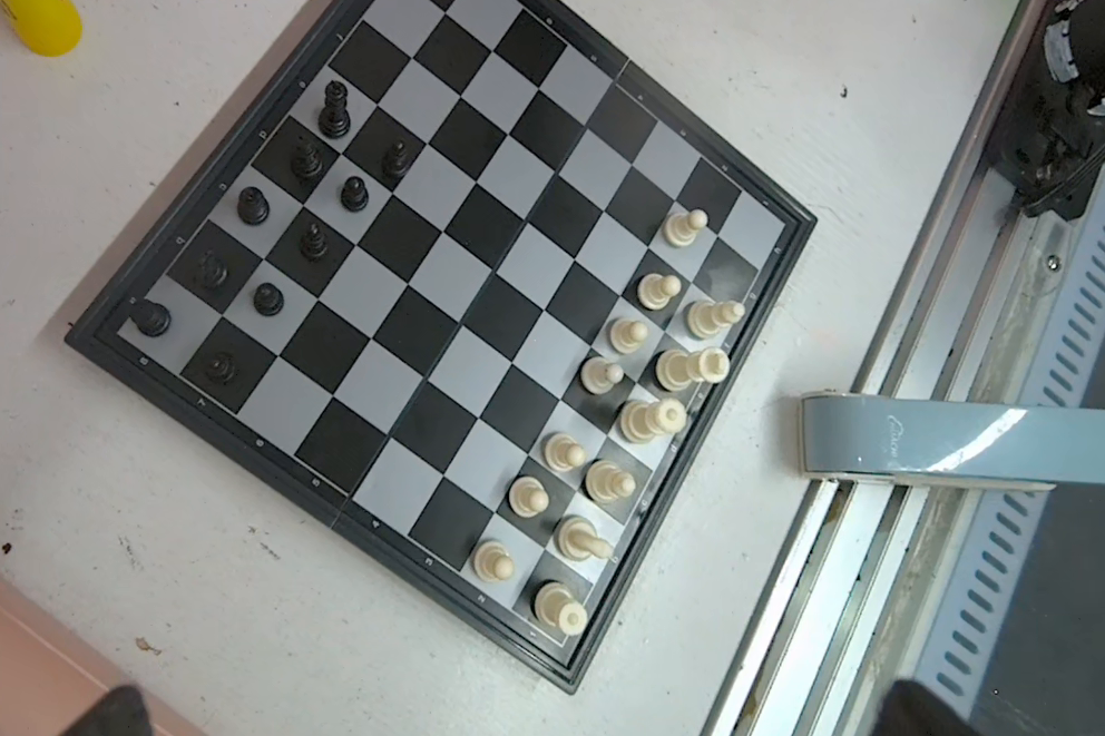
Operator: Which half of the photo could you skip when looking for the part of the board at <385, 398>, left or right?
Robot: Right
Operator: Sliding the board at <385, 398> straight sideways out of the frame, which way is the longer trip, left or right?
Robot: Right
